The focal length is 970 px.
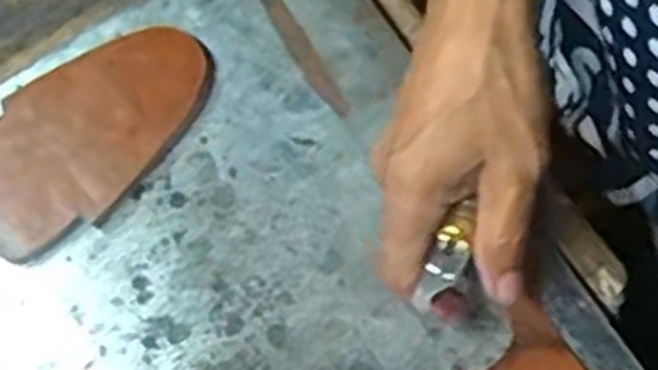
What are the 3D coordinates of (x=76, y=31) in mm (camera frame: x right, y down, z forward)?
(-149, -90, 578)

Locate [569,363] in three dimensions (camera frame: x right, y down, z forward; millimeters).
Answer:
(106, 79, 425)

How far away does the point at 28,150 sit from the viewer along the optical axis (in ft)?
1.769

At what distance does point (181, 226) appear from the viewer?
0.506m

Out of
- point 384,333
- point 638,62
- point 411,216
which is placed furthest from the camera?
point 384,333

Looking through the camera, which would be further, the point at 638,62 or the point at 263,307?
the point at 263,307

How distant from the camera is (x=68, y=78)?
55.5cm

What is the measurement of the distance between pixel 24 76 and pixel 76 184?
91 mm

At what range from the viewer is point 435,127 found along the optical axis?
0.389 meters

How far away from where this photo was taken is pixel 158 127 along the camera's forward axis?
526 millimetres

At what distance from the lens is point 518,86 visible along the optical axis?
385 millimetres

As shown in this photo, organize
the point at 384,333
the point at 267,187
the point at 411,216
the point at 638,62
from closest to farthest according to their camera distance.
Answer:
the point at 638,62, the point at 411,216, the point at 384,333, the point at 267,187

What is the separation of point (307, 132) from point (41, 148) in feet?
0.488

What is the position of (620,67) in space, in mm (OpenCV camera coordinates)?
(112, -45, 373)

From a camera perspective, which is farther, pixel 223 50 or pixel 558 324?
pixel 223 50

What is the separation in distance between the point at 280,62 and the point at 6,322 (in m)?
0.200

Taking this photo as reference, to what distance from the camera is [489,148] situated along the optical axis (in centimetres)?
38.8

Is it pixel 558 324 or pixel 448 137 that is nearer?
pixel 448 137

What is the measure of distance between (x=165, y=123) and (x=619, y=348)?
261mm

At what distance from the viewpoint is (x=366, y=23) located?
1.750 feet

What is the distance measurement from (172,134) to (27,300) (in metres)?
0.116

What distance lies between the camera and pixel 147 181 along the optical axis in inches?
20.55

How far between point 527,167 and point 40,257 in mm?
268
